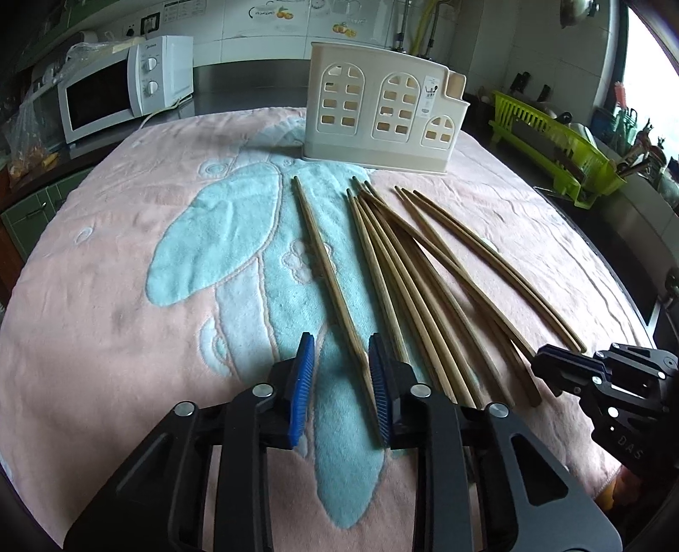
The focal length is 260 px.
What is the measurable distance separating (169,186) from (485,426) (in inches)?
12.23

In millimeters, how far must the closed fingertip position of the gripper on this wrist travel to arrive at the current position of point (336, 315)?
26

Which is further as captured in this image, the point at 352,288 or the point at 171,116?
the point at 171,116

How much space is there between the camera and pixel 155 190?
0.707ft

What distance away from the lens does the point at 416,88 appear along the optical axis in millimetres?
221

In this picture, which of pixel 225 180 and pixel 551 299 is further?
pixel 225 180

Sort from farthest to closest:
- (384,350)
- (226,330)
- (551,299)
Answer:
(551,299) → (226,330) → (384,350)

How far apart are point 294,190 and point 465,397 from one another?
0.217 m

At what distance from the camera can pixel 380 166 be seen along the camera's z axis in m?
0.292

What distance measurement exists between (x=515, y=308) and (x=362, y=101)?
0.813ft

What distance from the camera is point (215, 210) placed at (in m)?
0.202

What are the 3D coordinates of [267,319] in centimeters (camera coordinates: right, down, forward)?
(-4.3, 2.6, 14.5)

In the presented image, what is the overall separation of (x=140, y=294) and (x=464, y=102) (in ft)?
1.219

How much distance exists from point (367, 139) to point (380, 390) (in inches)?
10.44

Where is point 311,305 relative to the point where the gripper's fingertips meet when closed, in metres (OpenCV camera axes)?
(-0.018, -0.016, 0.025)

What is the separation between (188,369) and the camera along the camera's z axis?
115mm

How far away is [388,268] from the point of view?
0.592 ft

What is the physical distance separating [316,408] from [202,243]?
14.0cm

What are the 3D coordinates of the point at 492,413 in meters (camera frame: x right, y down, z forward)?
(0.046, 0.043, 0.063)

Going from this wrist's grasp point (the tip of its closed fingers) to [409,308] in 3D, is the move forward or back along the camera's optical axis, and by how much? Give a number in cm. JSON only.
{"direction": "forward", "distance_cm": 2.7}

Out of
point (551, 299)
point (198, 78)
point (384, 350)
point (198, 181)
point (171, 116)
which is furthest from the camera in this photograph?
point (198, 78)

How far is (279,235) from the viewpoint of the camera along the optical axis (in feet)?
0.631

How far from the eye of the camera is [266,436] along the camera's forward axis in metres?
0.064

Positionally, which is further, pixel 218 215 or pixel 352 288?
pixel 218 215

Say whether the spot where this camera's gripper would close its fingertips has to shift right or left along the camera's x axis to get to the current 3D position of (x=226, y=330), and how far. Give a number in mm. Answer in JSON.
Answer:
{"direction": "left", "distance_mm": 65}

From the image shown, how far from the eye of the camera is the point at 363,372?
130 millimetres

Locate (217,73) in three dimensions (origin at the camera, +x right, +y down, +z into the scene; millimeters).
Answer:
(-479, -771, 698)
